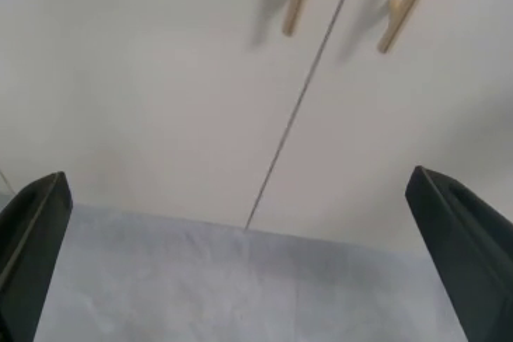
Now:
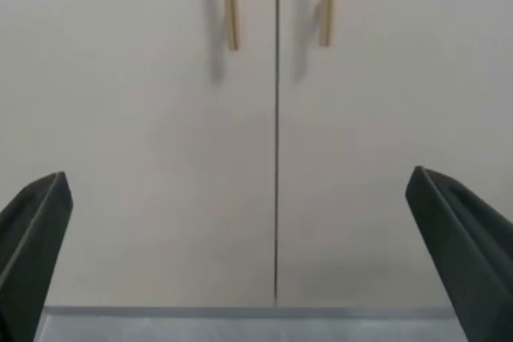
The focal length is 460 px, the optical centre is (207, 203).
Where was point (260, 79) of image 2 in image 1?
[301, 55]
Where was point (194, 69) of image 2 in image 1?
[235, 32]
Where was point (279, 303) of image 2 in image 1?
[251, 226]
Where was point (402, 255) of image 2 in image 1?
[375, 211]
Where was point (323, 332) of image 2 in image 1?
[281, 248]
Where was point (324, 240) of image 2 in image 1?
[310, 190]
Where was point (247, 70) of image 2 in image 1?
[291, 45]
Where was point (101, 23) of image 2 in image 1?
out of view
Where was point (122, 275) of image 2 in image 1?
[107, 184]
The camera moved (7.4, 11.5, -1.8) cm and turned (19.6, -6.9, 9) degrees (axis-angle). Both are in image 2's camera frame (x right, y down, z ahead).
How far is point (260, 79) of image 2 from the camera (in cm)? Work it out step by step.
In image 1: (301, 55)
Lens distortion: small
Without the rotation = (301, 55) rotated by (-19.6, 6.9, -9) degrees = (342, 198)
Parallax in y = 198 - 79 = 119 px
Pixels from centre = 198 - 203 = -5 px
Depth = (focal length × move down - pixels from centre × move ahead) / parallax = (460 × 11.5 - (-5) × (-1.8)) / 119 = (5290 - 9) / 119 = 5281 / 119 = 44.4 cm
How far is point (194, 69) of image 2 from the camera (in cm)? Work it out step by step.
In image 1: (235, 32)
Lens distortion: small
Without the rotation = (235, 32) rotated by (-19.6, 6.9, -9) degrees = (274, 189)
Parallax in y = 189 - 69 = 120 px
Pixels from centre = 189 - 203 = -14 px
Depth = (focal length × move down - pixels from centre × move ahead) / parallax = (460 × 11.5 - (-14) × (-1.8)) / 120 = (5290 - 25.2) / 120 = 5264.8 / 120 = 43.9 cm
